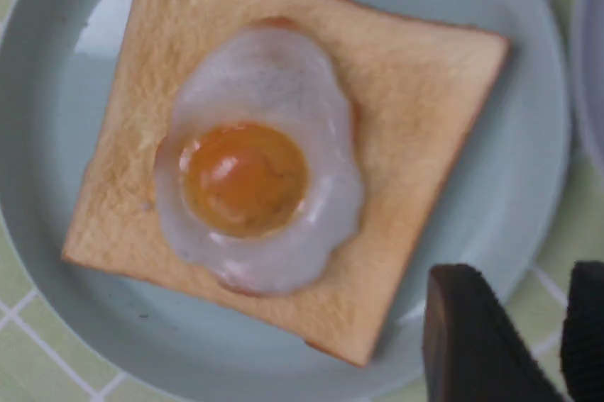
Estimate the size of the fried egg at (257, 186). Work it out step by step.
True size ≈ 7.9 cm
Edge pixels: (236, 33), (272, 292)
Size in the image = √((272 - 236)² + (292 - 33)²) = 261 px
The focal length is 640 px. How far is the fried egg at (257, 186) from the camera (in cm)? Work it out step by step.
Distance from the camera = focal length · true size / size in the image = 640 · 7.9 / 261 = 19.4 cm
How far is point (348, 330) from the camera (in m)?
0.20
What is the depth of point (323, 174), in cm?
19.1
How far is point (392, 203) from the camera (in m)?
0.20
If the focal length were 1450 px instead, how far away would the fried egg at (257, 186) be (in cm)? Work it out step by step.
Distance from the camera = focal length · true size / size in the image = 1450 · 7.9 / 261 = 43.9 cm
